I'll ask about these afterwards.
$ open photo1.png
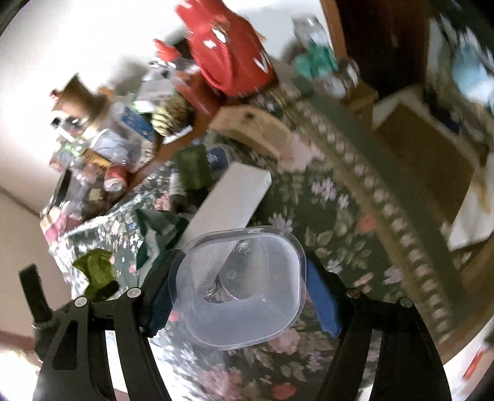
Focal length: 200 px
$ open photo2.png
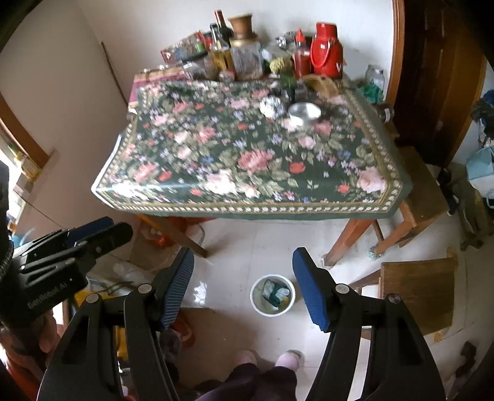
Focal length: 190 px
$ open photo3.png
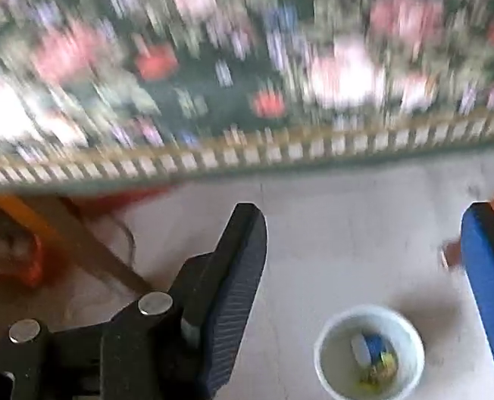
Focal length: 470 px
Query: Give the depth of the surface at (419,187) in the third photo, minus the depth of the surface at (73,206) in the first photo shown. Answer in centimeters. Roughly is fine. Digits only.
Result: 75
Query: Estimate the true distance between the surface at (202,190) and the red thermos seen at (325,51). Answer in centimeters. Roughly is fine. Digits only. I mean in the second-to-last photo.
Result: 53
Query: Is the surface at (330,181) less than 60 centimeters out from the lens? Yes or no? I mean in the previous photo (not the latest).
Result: Yes
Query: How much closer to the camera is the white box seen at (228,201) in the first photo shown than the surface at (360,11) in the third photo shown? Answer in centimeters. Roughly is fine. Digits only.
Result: 11
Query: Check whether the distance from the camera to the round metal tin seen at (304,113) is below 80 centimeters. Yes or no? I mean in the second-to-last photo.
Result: Yes
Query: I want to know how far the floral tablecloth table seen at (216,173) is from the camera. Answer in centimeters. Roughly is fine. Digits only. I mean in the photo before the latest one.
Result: 34
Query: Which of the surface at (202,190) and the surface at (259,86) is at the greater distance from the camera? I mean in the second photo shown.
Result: surface at (259,86)
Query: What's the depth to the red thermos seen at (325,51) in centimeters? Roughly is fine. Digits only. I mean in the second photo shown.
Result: 38
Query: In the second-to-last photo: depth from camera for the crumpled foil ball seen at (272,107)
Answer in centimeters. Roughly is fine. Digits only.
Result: 37
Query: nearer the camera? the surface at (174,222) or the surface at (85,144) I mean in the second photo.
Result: surface at (85,144)
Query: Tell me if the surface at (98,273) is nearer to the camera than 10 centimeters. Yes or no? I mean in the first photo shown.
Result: No
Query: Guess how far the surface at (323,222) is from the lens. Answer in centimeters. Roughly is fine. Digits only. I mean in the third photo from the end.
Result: 19
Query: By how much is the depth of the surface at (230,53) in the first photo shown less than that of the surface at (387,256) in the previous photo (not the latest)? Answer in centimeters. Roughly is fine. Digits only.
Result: 58
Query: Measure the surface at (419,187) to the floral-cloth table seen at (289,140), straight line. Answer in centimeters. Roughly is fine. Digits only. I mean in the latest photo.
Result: 79
